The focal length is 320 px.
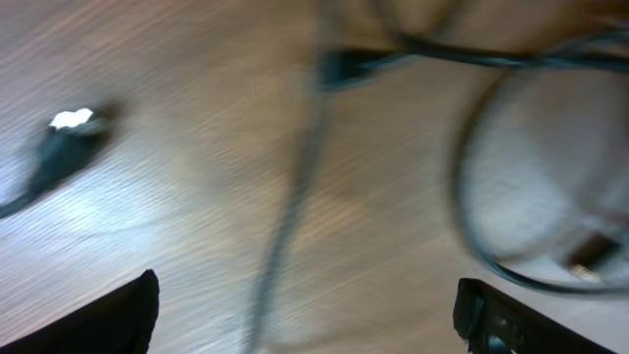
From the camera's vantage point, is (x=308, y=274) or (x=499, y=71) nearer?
(x=499, y=71)

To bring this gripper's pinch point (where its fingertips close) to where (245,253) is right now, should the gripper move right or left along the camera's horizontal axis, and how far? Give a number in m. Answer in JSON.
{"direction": "left", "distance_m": 0.034}

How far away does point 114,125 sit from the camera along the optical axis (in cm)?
14.9

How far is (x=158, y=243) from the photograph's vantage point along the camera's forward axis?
164 millimetres

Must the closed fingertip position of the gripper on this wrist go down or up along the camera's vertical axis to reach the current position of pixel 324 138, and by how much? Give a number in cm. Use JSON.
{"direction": "up", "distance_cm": 5.3}

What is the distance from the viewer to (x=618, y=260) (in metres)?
0.17

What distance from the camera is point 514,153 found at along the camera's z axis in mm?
156

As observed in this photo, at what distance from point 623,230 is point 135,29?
261 mm

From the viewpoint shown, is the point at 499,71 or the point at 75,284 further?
the point at 75,284

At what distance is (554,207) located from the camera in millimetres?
163

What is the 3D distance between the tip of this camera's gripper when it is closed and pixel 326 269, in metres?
0.08

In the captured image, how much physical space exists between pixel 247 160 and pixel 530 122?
13.8cm

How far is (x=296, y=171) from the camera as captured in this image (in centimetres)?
15.6

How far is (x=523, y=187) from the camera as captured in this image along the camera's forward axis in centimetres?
16.0

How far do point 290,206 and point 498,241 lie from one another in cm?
11.2

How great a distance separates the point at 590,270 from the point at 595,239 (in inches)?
0.74

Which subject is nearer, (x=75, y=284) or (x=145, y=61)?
(x=145, y=61)

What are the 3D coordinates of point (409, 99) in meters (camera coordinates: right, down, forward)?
(0.046, -0.036, 0.148)

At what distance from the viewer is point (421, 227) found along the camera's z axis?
6.48 inches

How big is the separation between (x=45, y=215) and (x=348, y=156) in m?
0.15

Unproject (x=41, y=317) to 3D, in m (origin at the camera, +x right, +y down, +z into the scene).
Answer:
(-0.148, 0.077, 0.173)

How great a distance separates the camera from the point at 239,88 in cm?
14.6

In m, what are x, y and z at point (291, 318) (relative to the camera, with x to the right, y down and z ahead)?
(-0.011, 0.079, 0.176)

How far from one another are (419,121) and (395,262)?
0.07 metres

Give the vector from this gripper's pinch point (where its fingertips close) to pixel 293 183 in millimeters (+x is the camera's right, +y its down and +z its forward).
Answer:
(-9, -31, 63)
